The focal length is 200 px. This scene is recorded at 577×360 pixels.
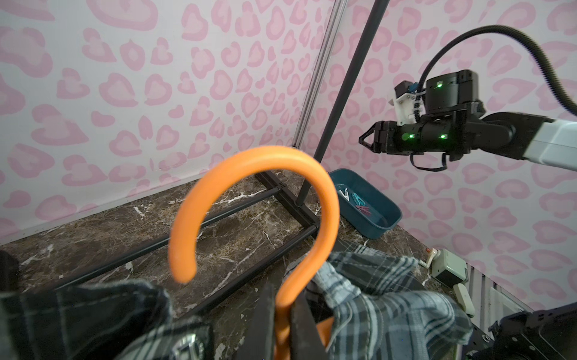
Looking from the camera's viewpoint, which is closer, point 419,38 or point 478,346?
point 478,346

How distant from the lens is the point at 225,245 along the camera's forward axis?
1.551 feet

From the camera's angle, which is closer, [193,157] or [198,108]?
[198,108]

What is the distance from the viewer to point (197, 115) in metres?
0.542

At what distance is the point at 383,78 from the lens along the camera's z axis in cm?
65.6

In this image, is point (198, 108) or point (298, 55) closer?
point (198, 108)

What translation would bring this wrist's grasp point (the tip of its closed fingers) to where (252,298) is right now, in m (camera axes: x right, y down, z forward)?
(-0.059, 0.172, 0.308)

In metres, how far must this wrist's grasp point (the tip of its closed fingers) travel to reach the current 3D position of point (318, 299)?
0.028

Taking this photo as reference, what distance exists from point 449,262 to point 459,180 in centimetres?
22.8

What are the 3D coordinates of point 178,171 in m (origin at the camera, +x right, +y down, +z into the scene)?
(-0.302, -0.023, 0.591)

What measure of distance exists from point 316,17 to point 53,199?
2.682 feet

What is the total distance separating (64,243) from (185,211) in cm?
53.0

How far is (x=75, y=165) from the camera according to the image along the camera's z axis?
0.410m

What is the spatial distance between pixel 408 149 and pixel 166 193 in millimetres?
592

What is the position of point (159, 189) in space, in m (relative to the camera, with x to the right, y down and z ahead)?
(-0.330, 0.025, 0.544)

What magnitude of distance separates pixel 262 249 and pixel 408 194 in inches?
21.68

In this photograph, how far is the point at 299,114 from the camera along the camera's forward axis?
867 millimetres

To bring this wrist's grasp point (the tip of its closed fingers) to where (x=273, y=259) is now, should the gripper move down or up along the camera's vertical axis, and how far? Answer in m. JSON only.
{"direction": "down", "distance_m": 0.116}

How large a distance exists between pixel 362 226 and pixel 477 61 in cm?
48.6

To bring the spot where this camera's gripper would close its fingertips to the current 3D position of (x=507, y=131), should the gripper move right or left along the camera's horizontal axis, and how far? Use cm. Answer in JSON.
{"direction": "right", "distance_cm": 31.8}

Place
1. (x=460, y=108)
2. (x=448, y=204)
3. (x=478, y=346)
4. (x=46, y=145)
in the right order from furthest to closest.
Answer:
1. (x=448, y=204)
2. (x=478, y=346)
3. (x=46, y=145)
4. (x=460, y=108)

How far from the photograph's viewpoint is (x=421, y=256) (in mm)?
610

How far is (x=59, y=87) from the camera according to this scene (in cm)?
33.8

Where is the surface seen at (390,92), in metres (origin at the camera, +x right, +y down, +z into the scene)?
(0.353, -0.264, 0.656)

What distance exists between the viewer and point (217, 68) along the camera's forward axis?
1.674 ft

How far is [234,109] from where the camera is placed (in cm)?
61.6

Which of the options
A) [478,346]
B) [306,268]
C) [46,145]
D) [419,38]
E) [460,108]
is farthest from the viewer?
[419,38]
